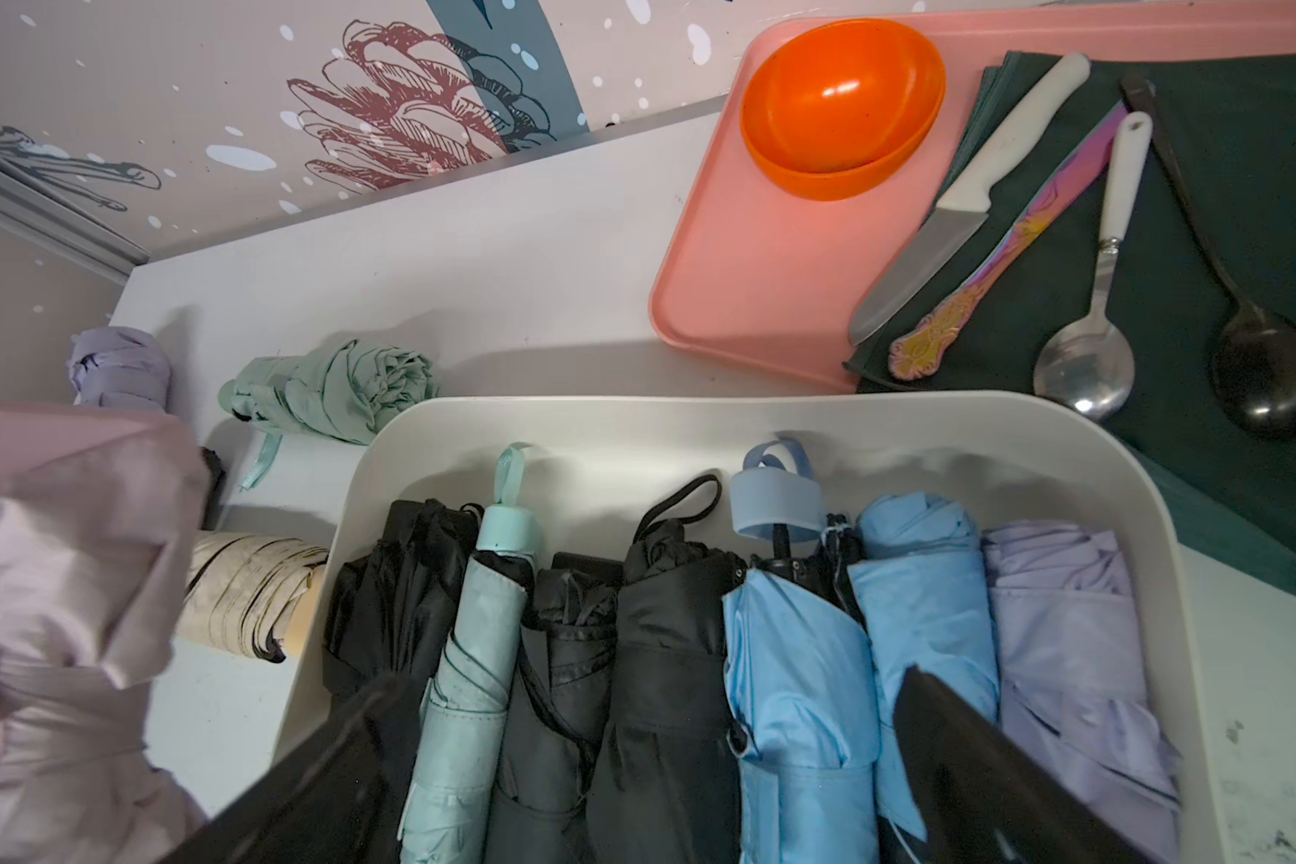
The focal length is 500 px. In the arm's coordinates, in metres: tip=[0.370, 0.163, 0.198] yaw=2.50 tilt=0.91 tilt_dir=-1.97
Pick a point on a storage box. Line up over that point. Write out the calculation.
Storage box: at (707, 419)
Where the gripper would land: (743, 671)
Gap right in the image ≈ -0.011 m
Gap up in the image ≈ 0.107 m
Image right, in the arm's axes = (cos(yaw), sin(yaw)) = (cos(2.50), sin(2.50)) = (-0.801, 0.598)
Image up, in the arm's axes = (-sin(yaw), cos(yaw)) = (-0.598, -0.801)
Move = gap right × image right + gap up × image up = -0.011 × (-0.801, 0.598) + 0.107 × (-0.598, -0.801) = (-0.055, -0.092) m
Target = tip + move = (0.370, 0.163) + (-0.055, -0.092) = (0.315, 0.071) m
Distance to move = √((-0.055)² + (-0.092)²) = 0.107 m
Lined up before moving (within 0.02 m)? 0.107 ≥ 0.02, so no
